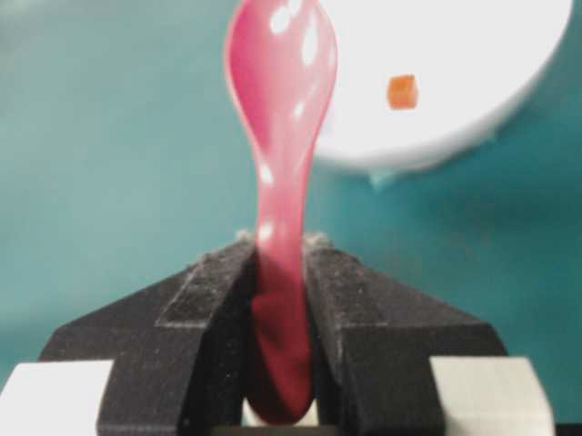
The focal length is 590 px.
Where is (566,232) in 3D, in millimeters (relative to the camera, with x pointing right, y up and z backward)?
(125, -2, -264)

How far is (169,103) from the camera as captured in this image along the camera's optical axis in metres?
0.423

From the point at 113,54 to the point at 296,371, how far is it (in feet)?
1.365

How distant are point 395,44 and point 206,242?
0.515ft

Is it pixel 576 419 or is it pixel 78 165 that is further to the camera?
pixel 78 165

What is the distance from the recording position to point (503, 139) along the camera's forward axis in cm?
30.3

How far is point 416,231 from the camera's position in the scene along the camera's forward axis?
29.1 centimetres

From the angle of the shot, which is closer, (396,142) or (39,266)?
(396,142)

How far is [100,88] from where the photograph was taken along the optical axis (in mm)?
467

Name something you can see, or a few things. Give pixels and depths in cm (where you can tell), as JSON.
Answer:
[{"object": "bowl", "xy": [473, 101]}, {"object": "spoon", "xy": [283, 136]}, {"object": "red block", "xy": [402, 91], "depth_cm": 31.4}]

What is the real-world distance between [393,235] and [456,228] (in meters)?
0.031

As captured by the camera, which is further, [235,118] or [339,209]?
[235,118]

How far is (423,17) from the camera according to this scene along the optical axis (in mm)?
339

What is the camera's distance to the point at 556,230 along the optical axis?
0.873ft

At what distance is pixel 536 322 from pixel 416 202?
0.280 feet

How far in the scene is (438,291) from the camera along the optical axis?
269 mm

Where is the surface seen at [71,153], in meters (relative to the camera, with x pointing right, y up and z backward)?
(-0.157, 0.053, -0.429)

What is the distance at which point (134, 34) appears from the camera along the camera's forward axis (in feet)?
1.635
